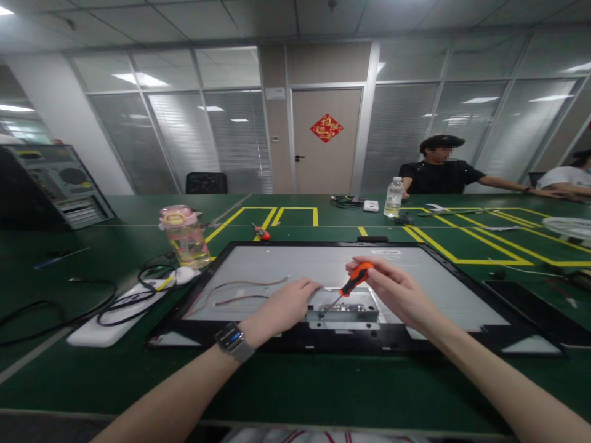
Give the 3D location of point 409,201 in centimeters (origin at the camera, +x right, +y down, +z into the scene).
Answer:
(68.4, -16.0, 110.1)

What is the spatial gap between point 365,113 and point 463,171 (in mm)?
1827

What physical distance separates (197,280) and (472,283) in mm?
624

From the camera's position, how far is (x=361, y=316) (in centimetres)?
34.0

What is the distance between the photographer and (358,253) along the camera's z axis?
0.546m

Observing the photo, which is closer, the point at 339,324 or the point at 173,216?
the point at 339,324

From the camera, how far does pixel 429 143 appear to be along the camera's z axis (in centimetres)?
140.1

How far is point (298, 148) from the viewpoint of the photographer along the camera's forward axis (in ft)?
9.606

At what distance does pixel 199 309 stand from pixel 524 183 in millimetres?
5752

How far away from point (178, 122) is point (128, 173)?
1.688 meters

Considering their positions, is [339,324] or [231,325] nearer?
[231,325]

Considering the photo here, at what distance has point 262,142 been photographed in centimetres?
287.4

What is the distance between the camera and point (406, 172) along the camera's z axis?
4.831 ft

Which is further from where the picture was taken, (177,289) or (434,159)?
(434,159)

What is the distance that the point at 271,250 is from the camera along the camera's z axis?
0.576 m

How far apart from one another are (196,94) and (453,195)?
11.271 ft

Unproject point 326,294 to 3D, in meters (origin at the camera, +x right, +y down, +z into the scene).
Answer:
(0.062, 0.186, 0.375)

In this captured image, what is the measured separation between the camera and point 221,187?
1938mm

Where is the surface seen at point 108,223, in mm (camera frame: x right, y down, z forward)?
(-941, 12, 988)

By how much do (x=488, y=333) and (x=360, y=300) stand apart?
0.200 m

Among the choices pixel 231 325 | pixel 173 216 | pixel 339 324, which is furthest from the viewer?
pixel 173 216

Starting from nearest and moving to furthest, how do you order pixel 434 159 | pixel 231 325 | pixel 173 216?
pixel 231 325, pixel 173 216, pixel 434 159

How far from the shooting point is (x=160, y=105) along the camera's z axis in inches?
106.16
